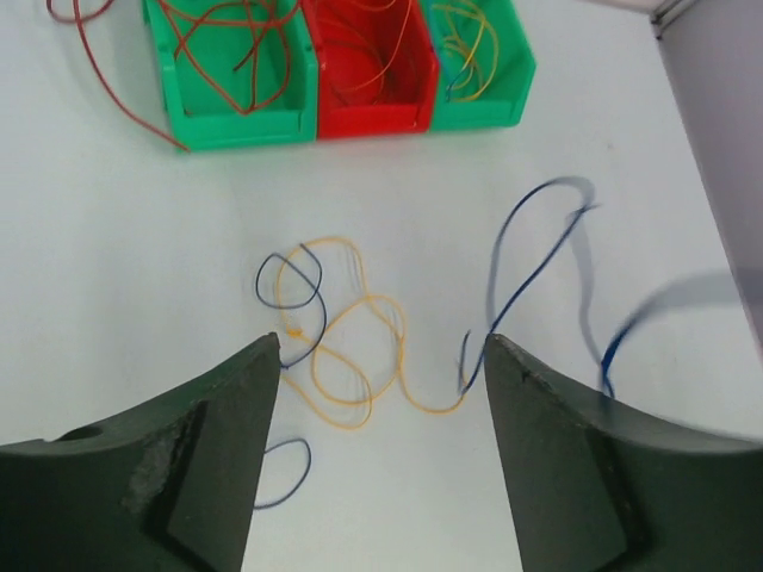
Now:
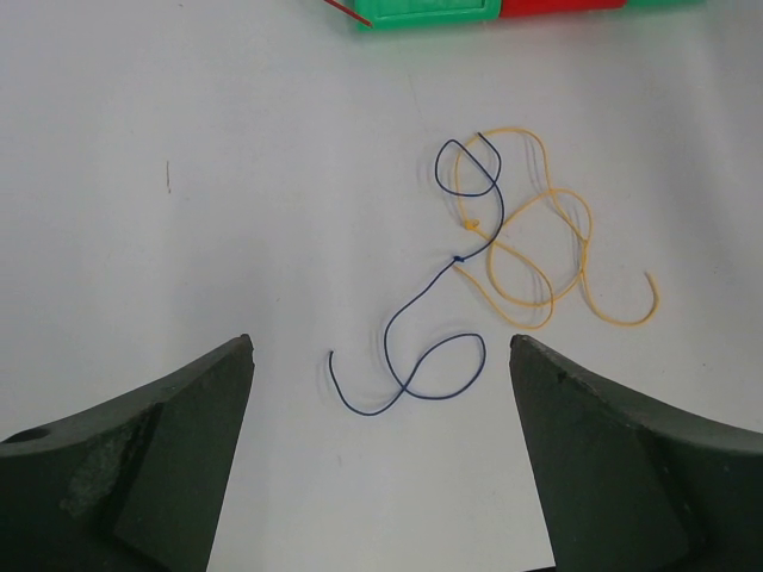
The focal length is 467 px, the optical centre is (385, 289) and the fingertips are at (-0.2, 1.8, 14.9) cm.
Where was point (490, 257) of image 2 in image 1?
[314, 362]
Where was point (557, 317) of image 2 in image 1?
[376, 414]
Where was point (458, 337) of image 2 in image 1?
[284, 444]
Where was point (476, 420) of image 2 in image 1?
[302, 524]
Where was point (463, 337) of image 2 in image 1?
[288, 444]
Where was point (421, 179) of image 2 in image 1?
[245, 291]
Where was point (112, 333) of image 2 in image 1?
out of view
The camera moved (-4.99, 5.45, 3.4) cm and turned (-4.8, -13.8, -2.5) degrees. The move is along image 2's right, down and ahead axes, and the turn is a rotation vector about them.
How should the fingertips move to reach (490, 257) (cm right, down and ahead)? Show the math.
Same point in image 1: (314, 362)
Lens distortion: small
Without the rotation = (314, 362) rotated by (4.8, 13.8, 2.5) degrees = (425, 321)
Shift in x = 425 - 490 = -65 px
Pixels from centre = 425 - 385 = 40 px
Depth = (focal length · move right - pixels from centre · move ahead) / shift = (467 · (-4.99) - 40 · 3.4) / (-65) = (-2330.33 - 136) / (-65) = -2466.33 / (-65) = 37.9 cm
Right of the camera = (x - centre x) · depth / focal length = (490 - 385) · 37.9 / 467 = 8.5 cm
Down from the camera = (y - centre y) · depth / focal length = (257 - 289) · 37.9 / 467 = -2.6 cm
From the fingertips = (right, down, depth) - fingertips = (8.5, -2.6, 37.9) - (-0.2, 1.8, 14.9) = (8.7, -4.4, 23.0) cm
Would the fingertips close on that exact spot? no
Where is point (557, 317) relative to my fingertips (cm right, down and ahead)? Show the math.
Same point in image 1: (376, 414)
Lens distortion: small
Without the rotation = (376, 414) rotated by (4.8, 13.8, 2.5) degrees = (485, 377)
Shift in x = 485 - 557 = -72 px
Pixels from centre = 485 - 385 = 100 px
Depth = (focal length · move right - pixels from centre · move ahead) / shift = (467 · (-4.99) - 100 · 3.4) / (-72) = (-2330.33 - 340) / (-72) = -2670.33 / (-72) = 37.1 cm
Right of the camera = (x - centre x) · depth / focal length = (557 - 385) · 37.1 / 467 = 13.7 cm
Down from the camera = (y - centre y) · depth / focal length = (317 - 289) · 37.1 / 467 = 2.2 cm
From the fingertips = (right, down, depth) - fingertips = (13.7, 2.2, 37.1) - (-0.2, 1.8, 14.9) = (13.9, 0.4, 22.2) cm
Would the fingertips close on that exact spot? no
